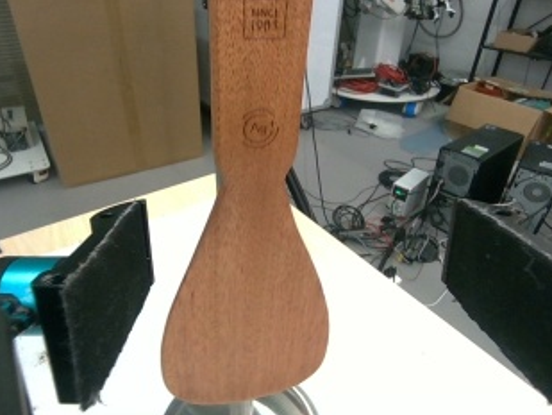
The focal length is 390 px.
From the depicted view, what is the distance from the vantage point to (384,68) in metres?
2.791

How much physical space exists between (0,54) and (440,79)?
2993 mm

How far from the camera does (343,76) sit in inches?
112.83

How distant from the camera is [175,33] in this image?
176.8 centimetres

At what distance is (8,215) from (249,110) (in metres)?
1.956

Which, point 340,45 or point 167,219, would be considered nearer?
point 167,219

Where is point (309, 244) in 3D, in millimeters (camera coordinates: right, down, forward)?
(49, 53, 571)

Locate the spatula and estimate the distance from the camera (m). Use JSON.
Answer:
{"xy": [250, 288], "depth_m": 0.149}

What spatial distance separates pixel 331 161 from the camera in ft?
7.328

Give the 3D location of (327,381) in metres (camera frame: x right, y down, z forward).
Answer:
(0.052, 0.174, 0.391)

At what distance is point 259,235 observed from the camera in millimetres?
136

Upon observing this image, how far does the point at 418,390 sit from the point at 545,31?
3.018 metres

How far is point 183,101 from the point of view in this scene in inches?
76.95

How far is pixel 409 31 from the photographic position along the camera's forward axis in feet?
10.481

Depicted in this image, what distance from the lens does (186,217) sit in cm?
61.5

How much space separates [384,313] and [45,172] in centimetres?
192.8

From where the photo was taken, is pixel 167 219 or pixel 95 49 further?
pixel 95 49

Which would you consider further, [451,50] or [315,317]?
[451,50]
